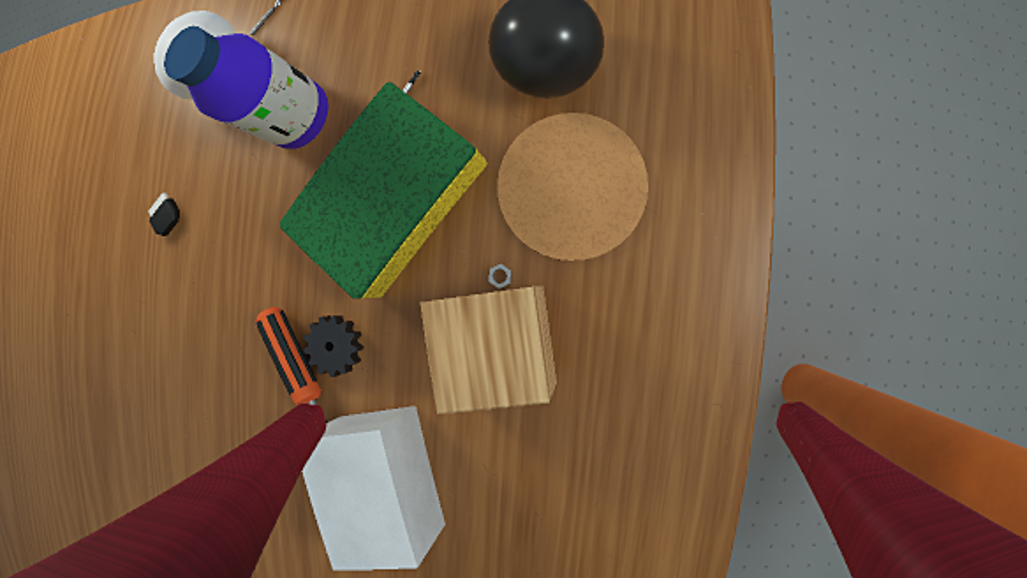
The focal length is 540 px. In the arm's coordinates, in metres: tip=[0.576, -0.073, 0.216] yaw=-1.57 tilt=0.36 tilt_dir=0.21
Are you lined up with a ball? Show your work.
Ball: pixel (546, 43)
Where the gripper would land: (581, 325)
Error right in the picture ≈ -0.014 m
Error up in the picture ≈ 0.150 m
Picture right, in the arm's axes = (cos(yaw), sin(yaw)) = (cos(-1.57), sin(-1.57)) = (0.001, -1.000)
Picture up, in the arm's axes = (-sin(yaw), cos(yaw)) = (1.000, 0.001)
Move = error right · picture right + error up · picture up = -0.014 · (0.001, -1.000) + 0.150 · (1.000, 0.001) = (0.150, 0.014) m
Target = tip + move = (0.576, -0.073) + (0.150, 0.014) = (0.726, -0.059) m
Length of the move = √(0.150² + 0.014²) = 0.151 m
Lined up (within 0.02 m)? 0.151 ≥ 0.02, so no
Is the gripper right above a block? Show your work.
Block: pixel (488, 349)
Where the gripper would land: (581, 325)
Error right in the picture ≈ -0.044 m
Error up in the picture ≈ -0.008 m
Picture right, in the arm's axes = (cos(yaw), sin(yaw)) = (cos(-1.57), sin(-1.57)) = (0.001, -1.000)
Picture up, in the arm's axes = (-sin(yaw), cos(yaw)) = (1.000, 0.001)
Move = error right · picture right + error up · picture up = -0.044 · (0.001, -1.000) + (-0.008) · (1.000, 0.001) = (-0.008, 0.044) m
Target = tip + move = (0.576, -0.073) + (-0.008, 0.044) = (0.568, -0.029) m
Length of the move = √((-0.008)² + 0.044²) = 0.045 m
Lined up (within 0.02 m)? 0.045 ≥ 0.02, so no
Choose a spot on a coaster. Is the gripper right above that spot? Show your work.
Coaster: pixel (573, 185)
Where the gripper would land: (581, 325)
Error right in the picture ≈ -0.004 m
Error up in the picture ≈ 0.084 m
Picture right, in the arm's axes = (cos(yaw), sin(yaw)) = (cos(-1.57), sin(-1.57)) = (0.001, -1.000)
Picture up, in the arm's axes = (-sin(yaw), cos(yaw)) = (1.000, 0.001)
Move = error right · picture right + error up · picture up = -0.004 · (0.001, -1.000) + 0.084 · (1.000, 0.001) = (0.084, 0.004) m
Target = tip + move = (0.576, -0.073) + (0.084, 0.004) = (0.660, -0.069) m
Length of the move = √(0.084² + 0.004²) = 0.084 m
Lined up (within 0.02 m)? 0.084 ≥ 0.02, so no
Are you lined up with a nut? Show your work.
Nut: pixel (508, 279)
Where the gripper would land: (581, 325)
Error right in the picture ≈ -0.043 m
Error up in the picture ≈ 0.028 m
Picture right, in the arm's axes = (cos(yaw), sin(yaw)) = (cos(-1.57), sin(-1.57)) = (0.001, -1.000)
Picture up, in the arm's axes = (-sin(yaw), cos(yaw)) = (1.000, 0.001)
Move = error right · picture right + error up · picture up = -0.043 · (0.001, -1.000) + 0.028 · (1.000, 0.001) = (0.028, 0.043) m
Target = tip + move = (0.576, -0.073) + (0.028, 0.043) = (0.604, -0.030) m
Length of the move = √(0.028² + 0.043²) = 0.051 m
Lined up (within 0.02 m)? 0.051 ≥ 0.02, so no
